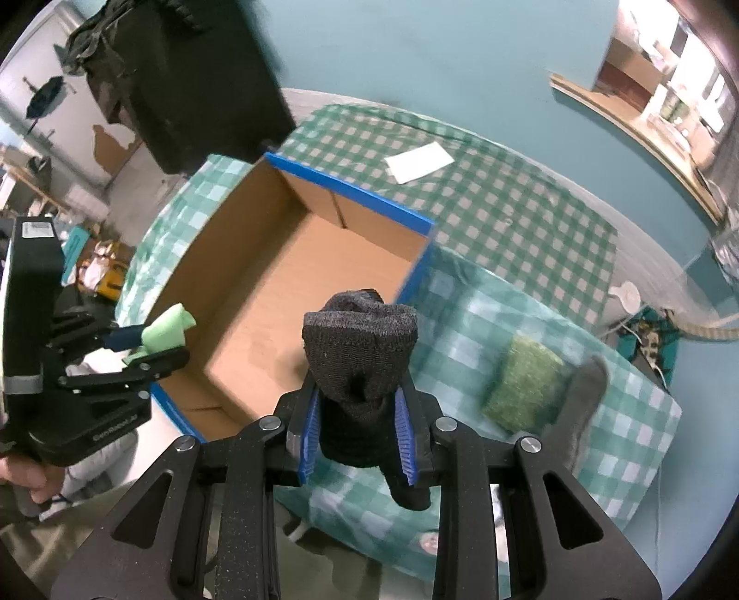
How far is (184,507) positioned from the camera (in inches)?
1.62

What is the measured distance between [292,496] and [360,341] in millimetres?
315

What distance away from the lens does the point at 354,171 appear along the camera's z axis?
2.707 ft

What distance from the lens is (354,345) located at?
8.6cm

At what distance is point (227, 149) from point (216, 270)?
2.922ft

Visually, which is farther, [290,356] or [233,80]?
[233,80]

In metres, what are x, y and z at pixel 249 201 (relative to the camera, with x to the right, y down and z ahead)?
(-0.133, -0.121, 0.318)

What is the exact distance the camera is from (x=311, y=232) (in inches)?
14.90

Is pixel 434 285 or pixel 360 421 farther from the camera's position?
pixel 434 285

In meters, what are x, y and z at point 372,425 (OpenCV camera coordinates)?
(0.006, 0.049, 0.102)

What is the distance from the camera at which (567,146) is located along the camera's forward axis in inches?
21.15

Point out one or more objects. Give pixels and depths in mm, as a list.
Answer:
- dark grey sock (363, 356): 86 mm
- long grey-brown sock (584, 406): 187 mm

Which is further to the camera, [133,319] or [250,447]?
[133,319]

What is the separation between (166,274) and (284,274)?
0.758 ft

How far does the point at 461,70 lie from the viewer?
538 millimetres

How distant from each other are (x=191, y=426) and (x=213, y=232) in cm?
21.5

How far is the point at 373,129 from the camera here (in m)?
0.85

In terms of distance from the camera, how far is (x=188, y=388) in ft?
0.98
